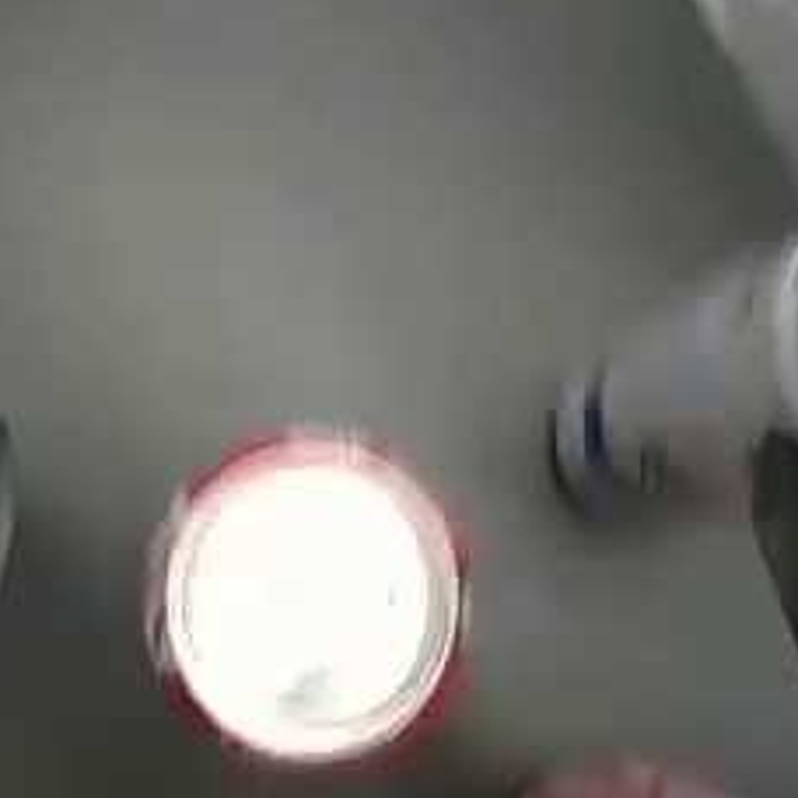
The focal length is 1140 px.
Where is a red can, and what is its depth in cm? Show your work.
Location: (306, 600)
Edge pixels: (306, 432), (306, 761)
Apparent span = 761 - 432 = 329 px
True span ≈ 6.1 cm
Distance from the camera = focal length · true span / apparent span = 1140 · 6.1 / 329 = 21.1 cm
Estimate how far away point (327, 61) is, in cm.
38.3
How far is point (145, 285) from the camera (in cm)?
35.8
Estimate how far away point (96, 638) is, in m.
0.329
